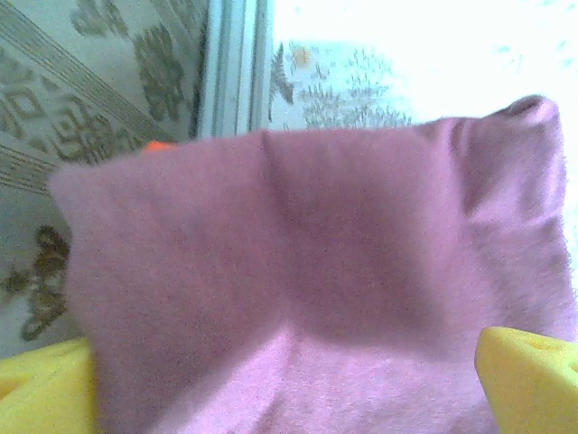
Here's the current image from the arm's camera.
Question: Is the surface at (197, 79) nearer the camera than the surface at (31, 316) is? Answer yes or no.
Answer: No

Question: Is the surface at (128, 146) nearer the camera than the surface at (416, 29) is? Answer yes or no.
Answer: Yes

Question: Is the surface at (215, 33) nearer the camera than the surface at (424, 174) is? Answer yes or no.
Answer: No

Question: Distance between the surface at (416, 29) and the surface at (215, 33) please
Answer: 16.3 centimeters

Question: how far apart the surface at (424, 174) and the surface at (90, 25)
Answer: 17.6 centimeters

Question: How far does the surface at (90, 25) lie from the point of view of this shot?
Answer: 17.4 centimeters

